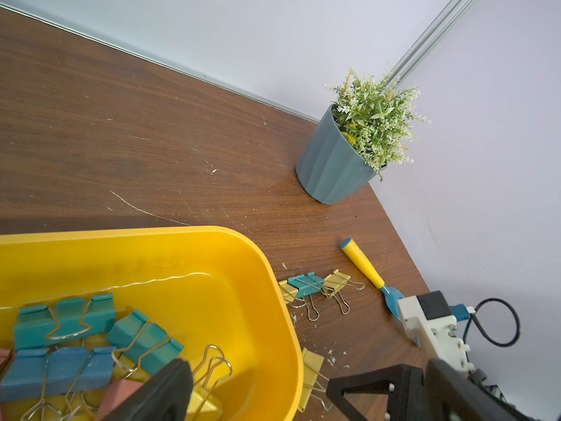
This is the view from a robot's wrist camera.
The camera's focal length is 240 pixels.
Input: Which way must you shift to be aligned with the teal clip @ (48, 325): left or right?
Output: left
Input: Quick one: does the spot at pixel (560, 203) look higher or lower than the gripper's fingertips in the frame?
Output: higher
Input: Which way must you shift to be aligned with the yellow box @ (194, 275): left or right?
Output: left
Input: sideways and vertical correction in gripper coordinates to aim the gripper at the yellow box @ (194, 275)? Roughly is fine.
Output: 11 cm left; 7 cm down
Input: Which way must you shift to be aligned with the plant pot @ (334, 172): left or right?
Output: right
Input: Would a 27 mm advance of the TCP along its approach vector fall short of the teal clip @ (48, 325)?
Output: yep
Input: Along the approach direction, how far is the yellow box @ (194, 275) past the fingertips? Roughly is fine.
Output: roughly 14 cm
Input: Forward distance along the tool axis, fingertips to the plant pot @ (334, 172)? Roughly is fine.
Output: roughly 33 cm
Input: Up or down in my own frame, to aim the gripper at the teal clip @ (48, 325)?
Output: down
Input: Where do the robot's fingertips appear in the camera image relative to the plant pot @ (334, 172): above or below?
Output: below
